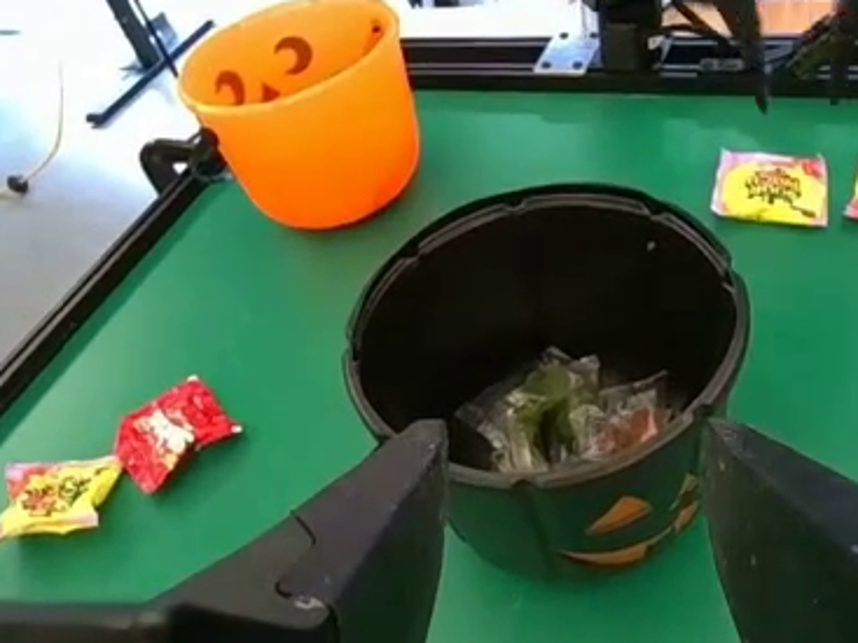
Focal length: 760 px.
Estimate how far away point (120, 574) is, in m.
0.438
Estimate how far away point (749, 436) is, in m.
0.095
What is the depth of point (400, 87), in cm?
57.9
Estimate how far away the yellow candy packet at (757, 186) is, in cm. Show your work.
True size ≈ 7.6 cm
Edges: (715, 183), (827, 193)
Size in the image = sqrt((827 - 715)^2 + (193 - 183)^2) = 112 px
Distance from the camera = focal length * true size / size in the image = 760 * 7.6 / 112 = 51.6 cm
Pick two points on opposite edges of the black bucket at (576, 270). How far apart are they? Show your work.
True size ≈ 18.7 cm
Edges: (445, 219), (695, 513)
Size in the image = sqrt((695 - 445)^2 + (513 - 219)^2) = 386 px
